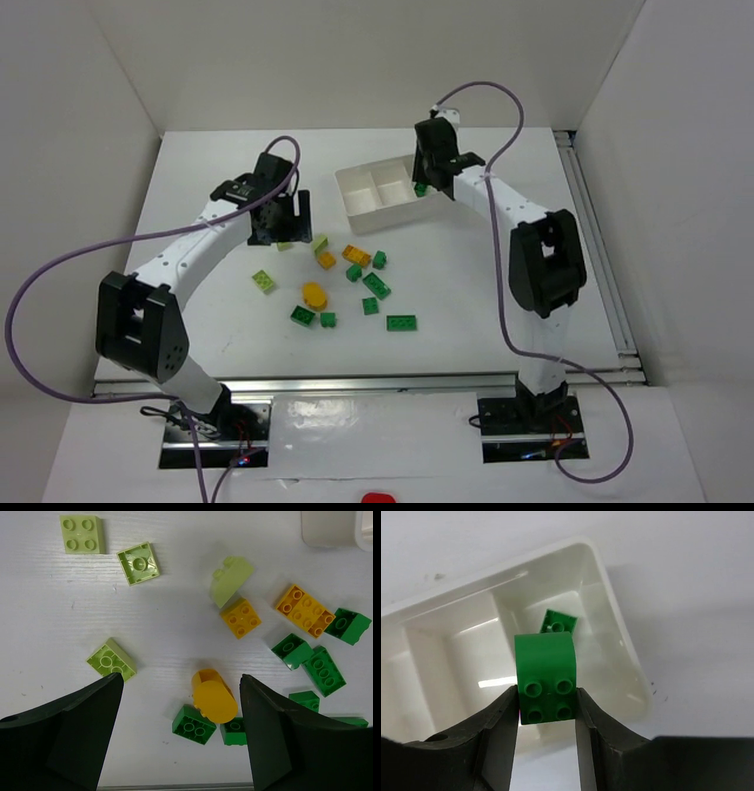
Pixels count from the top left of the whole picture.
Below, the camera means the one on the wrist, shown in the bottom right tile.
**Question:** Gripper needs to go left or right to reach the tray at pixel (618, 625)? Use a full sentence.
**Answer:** From the hand's current position, the tray at pixel (618, 625) is to the right.

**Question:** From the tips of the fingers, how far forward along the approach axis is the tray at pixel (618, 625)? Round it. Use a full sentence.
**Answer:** Only counting the approach direction, the tray at pixel (618, 625) is forward of the fingertip plane by 2 in.

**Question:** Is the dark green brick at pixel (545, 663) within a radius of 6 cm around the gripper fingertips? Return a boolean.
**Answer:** True

